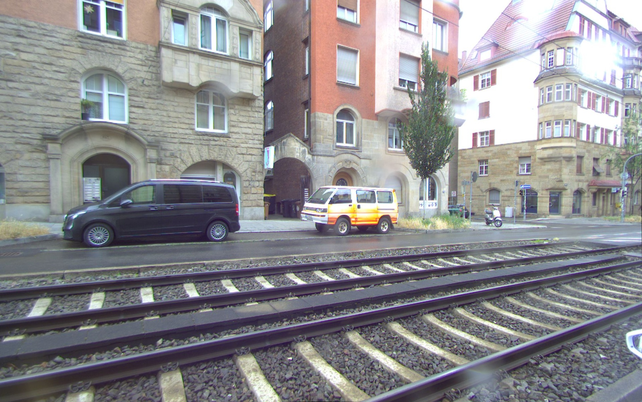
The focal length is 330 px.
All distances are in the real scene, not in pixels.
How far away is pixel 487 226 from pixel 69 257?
18.2 m

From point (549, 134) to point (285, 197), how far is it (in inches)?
1091

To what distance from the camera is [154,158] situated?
45.6 feet

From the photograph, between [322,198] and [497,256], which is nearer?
[497,256]

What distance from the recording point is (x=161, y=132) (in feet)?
45.7

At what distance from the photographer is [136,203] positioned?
952 centimetres

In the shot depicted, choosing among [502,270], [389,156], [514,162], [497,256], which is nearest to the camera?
[502,270]

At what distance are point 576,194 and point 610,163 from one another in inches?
174

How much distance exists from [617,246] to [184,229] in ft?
50.1

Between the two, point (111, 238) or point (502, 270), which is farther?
point (111, 238)

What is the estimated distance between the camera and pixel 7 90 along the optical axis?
37.4ft

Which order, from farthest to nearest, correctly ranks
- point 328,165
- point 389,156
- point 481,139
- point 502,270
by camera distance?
point 481,139, point 389,156, point 328,165, point 502,270

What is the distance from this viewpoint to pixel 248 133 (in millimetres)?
15858

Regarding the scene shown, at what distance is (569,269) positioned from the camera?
712 centimetres

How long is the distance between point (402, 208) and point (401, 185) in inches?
59.0

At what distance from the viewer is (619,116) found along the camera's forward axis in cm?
3802

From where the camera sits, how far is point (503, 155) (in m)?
36.3

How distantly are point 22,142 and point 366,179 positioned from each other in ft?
50.8

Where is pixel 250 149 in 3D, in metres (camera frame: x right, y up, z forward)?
(-3.55, 2.51, 15.94)

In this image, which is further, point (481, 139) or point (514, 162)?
point (481, 139)

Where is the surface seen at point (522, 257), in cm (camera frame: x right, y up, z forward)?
(535, -140, 888)

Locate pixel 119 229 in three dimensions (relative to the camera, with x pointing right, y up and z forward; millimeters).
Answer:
(-5773, -716, 9304)

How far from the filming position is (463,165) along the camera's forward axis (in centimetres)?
4060
